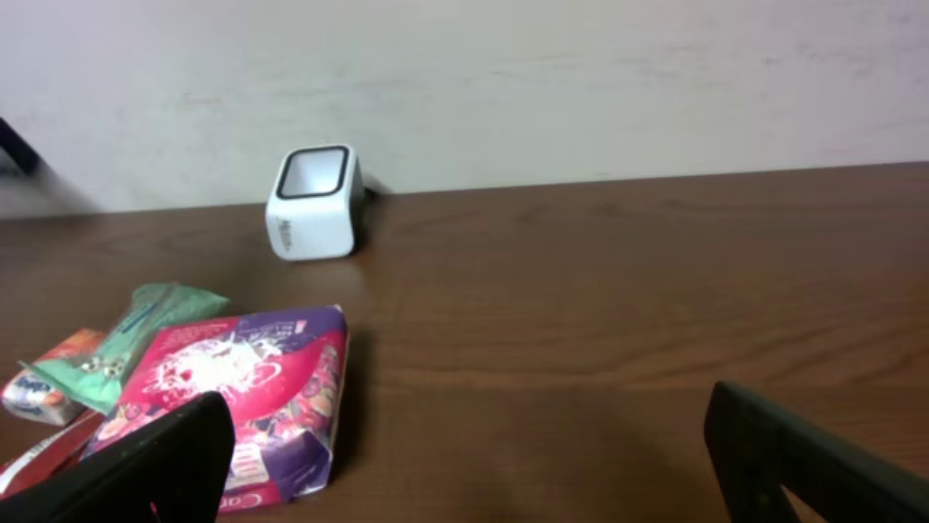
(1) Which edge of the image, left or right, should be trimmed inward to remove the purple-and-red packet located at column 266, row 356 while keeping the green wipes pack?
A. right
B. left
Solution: A. right
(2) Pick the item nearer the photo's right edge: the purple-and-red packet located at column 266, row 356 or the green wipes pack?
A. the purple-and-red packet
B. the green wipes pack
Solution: A. the purple-and-red packet
